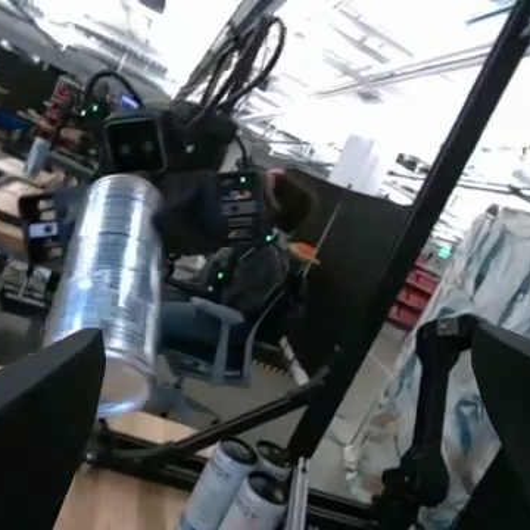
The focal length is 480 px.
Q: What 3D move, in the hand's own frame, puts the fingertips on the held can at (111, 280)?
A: 2.9 in to the left; 1.1 in down; 4.5 in forward
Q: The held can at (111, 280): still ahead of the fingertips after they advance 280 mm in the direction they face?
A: no
